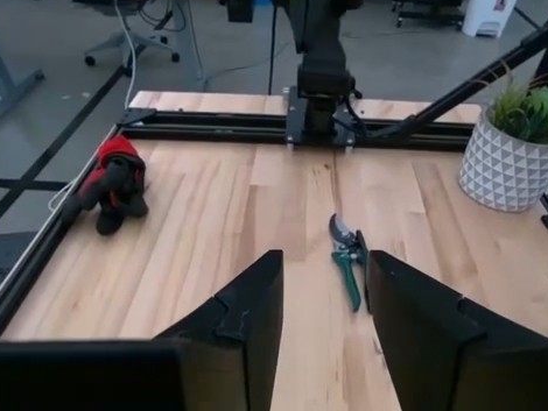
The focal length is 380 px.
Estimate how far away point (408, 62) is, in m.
3.022
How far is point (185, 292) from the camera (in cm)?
46.8
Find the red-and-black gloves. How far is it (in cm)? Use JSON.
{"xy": [117, 183], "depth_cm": 53.5}
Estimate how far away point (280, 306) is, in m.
0.097
